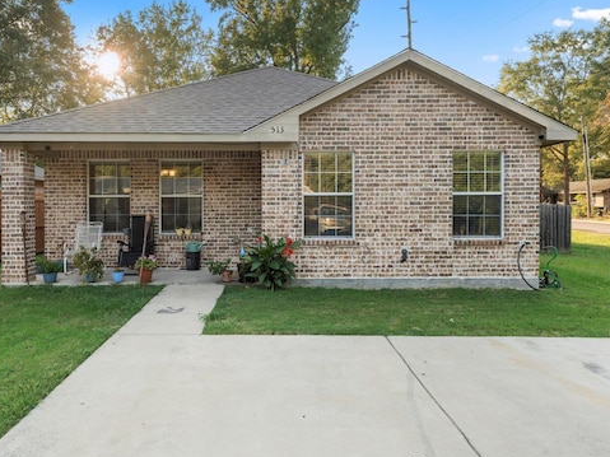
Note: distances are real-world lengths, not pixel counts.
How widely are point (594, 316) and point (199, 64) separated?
91.2 ft

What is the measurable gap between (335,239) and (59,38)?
2447cm

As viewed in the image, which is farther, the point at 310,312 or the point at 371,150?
the point at 371,150

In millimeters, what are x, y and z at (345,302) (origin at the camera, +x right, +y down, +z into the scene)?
(634, 1169, 6861)

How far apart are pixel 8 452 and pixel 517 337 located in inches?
205

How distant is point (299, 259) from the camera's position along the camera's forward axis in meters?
7.87

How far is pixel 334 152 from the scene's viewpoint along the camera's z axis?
7.83m

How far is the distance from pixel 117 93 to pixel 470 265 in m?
27.8

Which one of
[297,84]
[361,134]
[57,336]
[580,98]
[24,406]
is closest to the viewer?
[24,406]

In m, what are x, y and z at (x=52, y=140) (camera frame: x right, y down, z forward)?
(-4.54, -1.58, 7.27)

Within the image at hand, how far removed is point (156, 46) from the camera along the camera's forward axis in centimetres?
2784

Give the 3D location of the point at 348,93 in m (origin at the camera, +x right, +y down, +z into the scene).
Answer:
(0.78, -2.46, 7.70)

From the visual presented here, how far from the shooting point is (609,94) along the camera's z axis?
35747 mm

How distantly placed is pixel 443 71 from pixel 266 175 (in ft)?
11.9

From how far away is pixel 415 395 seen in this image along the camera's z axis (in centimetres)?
367

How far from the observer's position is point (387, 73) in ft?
25.4

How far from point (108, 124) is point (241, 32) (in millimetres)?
22002

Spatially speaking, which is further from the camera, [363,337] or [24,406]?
[363,337]

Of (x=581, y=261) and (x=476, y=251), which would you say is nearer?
(x=476, y=251)

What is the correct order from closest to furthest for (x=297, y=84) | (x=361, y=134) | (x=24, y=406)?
(x=24, y=406)
(x=361, y=134)
(x=297, y=84)

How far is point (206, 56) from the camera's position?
28344 mm

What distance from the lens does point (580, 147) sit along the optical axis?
41.2 metres

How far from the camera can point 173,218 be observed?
9311 millimetres
